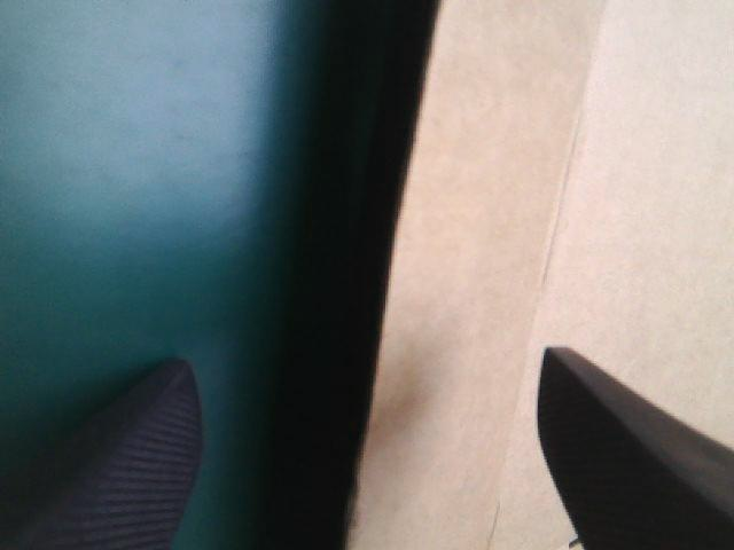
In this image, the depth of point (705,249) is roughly 10.5 inches.
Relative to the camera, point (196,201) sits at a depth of 4.8 inches.
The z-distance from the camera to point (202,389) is 5.2 inches.
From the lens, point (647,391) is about 10.4 inches away.
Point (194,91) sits 4.6 inches from the camera.
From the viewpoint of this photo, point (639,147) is 8.5 inches away.
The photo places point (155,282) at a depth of 4.8 inches.
